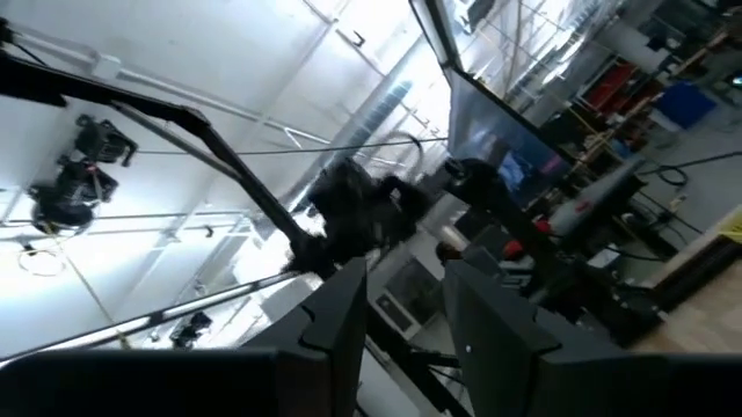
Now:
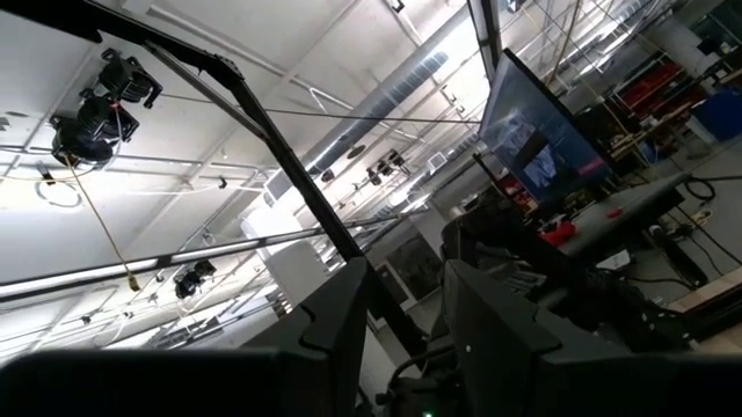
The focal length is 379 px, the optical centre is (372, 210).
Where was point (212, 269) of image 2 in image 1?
[208, 321]
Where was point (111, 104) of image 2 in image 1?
[88, 168]
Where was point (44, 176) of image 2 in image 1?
[25, 248]
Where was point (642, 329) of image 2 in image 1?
[617, 310]
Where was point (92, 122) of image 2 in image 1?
[70, 187]
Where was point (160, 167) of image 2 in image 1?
[144, 224]
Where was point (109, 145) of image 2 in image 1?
[89, 208]
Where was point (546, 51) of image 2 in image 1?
[507, 66]
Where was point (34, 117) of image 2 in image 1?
[11, 190]
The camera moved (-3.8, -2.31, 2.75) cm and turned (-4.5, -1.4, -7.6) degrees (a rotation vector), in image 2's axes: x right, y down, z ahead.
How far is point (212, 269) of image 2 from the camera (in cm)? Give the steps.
In image 1: (208, 321)
Lens distortion: small
With the camera's turn undone = (208, 321) rotated by (4.5, 1.4, 7.6) degrees = (211, 267)
Parallax in y = 267 - 269 = -2 px, too small to triangulate
Depth ≈ 480.7 cm
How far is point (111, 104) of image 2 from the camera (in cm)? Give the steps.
In image 1: (88, 168)
Lens distortion: small
With the camera's turn undone = (88, 168) rotated by (4.5, 1.4, 7.6) degrees = (108, 102)
Parallax in x = 108 - 111 = -3 px, too small to triangulate
Depth ≈ 229.4 cm
